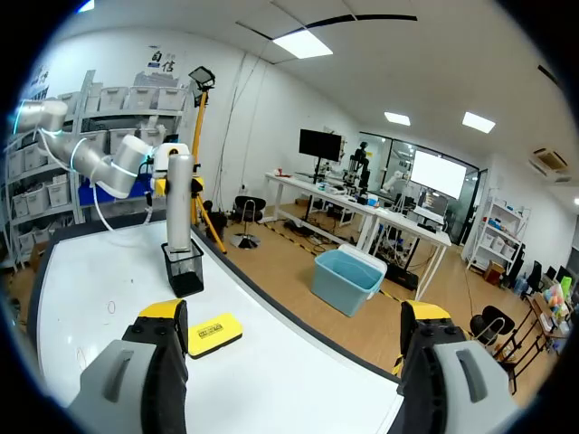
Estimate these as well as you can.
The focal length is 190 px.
Q: Kindly provide the distance between the eraser at pixel <214, 334> and point <241, 101>.
A: 3.0 metres.
Q: Kindly provide the distance between point <374, 290> and point <289, 90>.
A: 3.4 metres.
Q: Kindly provide the distance between the probe at pixel <179, 193> and point <208, 116>.
A: 2.5 metres.
Q: Kindly provide the distance between point <423, 269> and point <346, 333>.
A: 2.0 metres.
